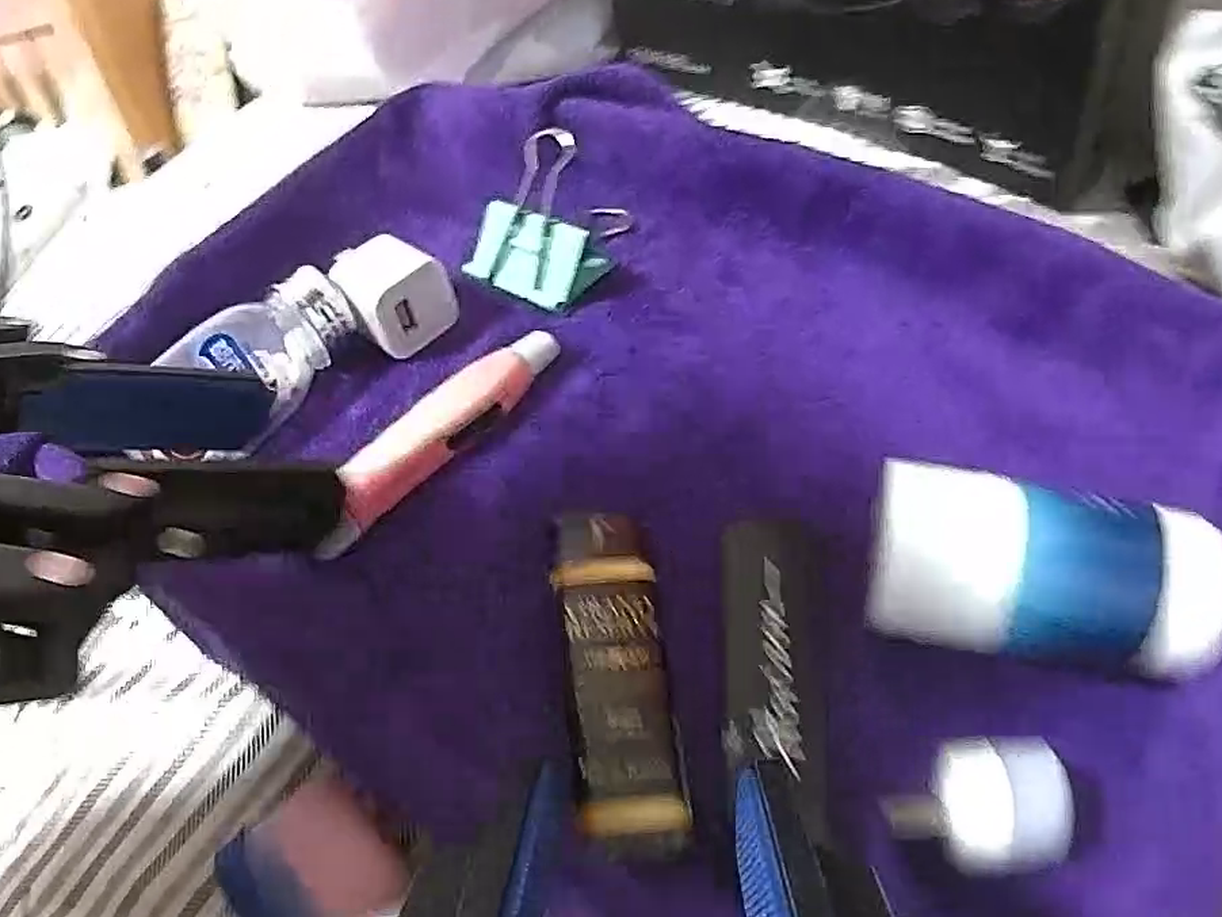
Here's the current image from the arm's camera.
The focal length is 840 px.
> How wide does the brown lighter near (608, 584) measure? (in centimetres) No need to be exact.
About 2 centimetres, judging by the image.
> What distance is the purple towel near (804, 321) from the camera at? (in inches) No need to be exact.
It's roughly 9 inches from the lens.
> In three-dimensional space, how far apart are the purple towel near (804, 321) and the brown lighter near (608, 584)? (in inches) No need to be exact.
Close to 4 inches.
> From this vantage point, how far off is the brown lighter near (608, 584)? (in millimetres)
It's roughly 181 millimetres from the lens.
